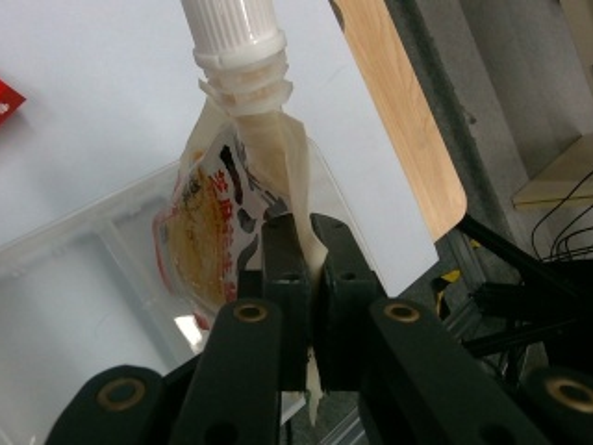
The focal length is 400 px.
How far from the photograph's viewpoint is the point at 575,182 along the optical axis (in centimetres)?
136.8

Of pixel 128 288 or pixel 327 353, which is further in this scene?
pixel 128 288

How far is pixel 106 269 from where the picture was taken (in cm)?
25.1

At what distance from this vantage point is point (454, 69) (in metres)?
1.361

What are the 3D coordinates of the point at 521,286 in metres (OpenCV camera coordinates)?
(0.657, 0.188, 1.228)

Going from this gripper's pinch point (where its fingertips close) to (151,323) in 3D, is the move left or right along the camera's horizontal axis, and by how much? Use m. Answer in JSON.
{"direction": "left", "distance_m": 0.098}

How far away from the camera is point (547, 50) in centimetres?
163.4

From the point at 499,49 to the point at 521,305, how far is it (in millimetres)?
902

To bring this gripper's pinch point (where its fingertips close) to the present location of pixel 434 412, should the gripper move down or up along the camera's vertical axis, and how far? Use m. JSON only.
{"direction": "down", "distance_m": 0.017}

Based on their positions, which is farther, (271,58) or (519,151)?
(519,151)

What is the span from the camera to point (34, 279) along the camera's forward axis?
0.230 meters

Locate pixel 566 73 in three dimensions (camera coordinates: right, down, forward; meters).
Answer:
(1.076, -0.598, 1.687)

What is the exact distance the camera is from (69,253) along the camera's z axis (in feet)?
0.789

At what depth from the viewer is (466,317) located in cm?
130.4

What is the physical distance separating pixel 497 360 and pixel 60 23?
4.890 feet

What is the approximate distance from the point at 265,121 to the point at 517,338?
1.241 m

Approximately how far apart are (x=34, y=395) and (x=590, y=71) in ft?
4.600

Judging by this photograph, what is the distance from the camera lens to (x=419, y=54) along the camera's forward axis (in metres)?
1.289

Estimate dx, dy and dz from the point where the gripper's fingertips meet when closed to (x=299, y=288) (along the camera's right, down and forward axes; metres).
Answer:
(0.000, 0.006, -0.035)

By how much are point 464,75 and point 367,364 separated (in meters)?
1.505

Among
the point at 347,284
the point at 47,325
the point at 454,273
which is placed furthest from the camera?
the point at 454,273

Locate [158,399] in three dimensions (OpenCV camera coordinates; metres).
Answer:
(-0.019, 0.024, 0.054)

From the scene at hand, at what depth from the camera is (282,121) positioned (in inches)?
3.46

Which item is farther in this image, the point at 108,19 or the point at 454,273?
the point at 454,273

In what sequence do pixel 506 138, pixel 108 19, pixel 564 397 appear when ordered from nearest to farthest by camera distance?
pixel 564 397 < pixel 108 19 < pixel 506 138

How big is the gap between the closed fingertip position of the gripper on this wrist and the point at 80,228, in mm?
190

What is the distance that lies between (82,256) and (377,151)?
0.259 meters
